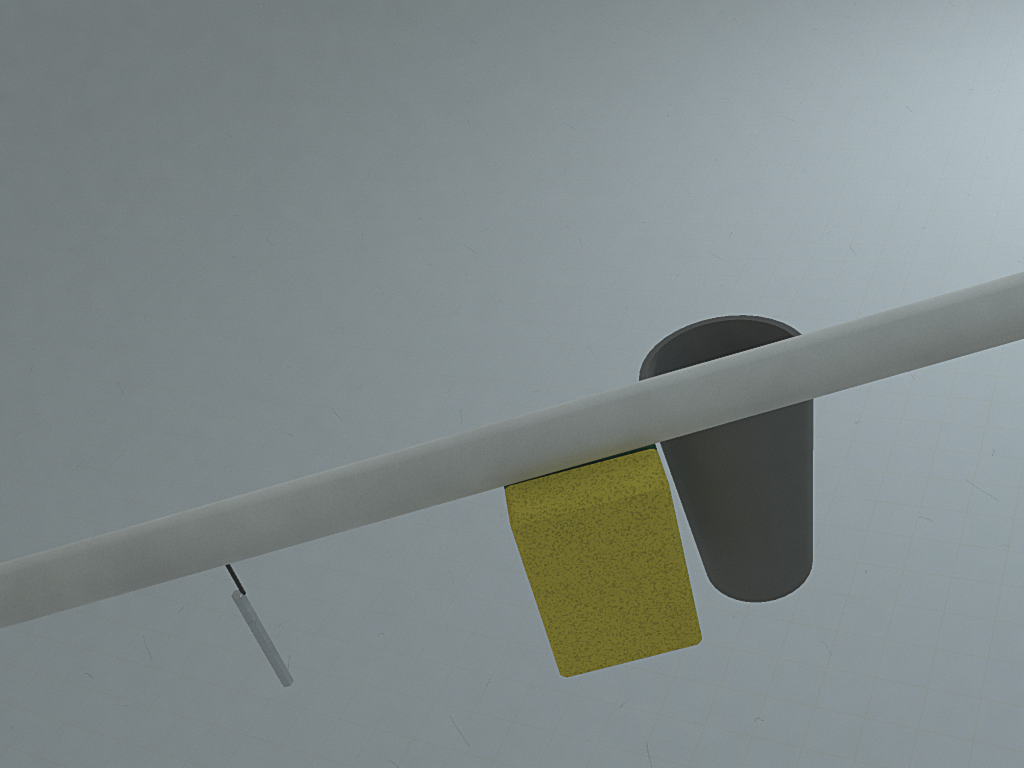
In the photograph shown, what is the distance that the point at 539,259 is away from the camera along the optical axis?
4.274 ft

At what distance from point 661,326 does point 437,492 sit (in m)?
0.762

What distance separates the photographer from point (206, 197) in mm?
1674

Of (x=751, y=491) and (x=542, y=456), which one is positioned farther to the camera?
(x=751, y=491)

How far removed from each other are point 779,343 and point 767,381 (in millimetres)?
17

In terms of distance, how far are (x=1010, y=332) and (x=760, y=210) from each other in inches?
35.08

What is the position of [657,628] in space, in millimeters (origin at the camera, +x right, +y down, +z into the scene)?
(55, 93, 439)

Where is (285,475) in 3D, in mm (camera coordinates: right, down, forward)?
(-217, 88, 1102)

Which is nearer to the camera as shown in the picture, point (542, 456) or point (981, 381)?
point (542, 456)

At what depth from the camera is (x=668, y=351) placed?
0.461m

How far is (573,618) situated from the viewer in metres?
0.431

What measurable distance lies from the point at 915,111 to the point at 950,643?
0.787 meters

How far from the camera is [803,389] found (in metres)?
0.402

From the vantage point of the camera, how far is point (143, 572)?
410mm

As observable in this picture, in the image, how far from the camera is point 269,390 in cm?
122.6

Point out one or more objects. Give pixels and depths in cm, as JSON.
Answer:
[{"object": "cup", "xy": [743, 471], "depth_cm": 43.0}]

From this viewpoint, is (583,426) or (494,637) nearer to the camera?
(583,426)

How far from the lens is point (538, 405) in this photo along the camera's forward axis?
109.1 centimetres
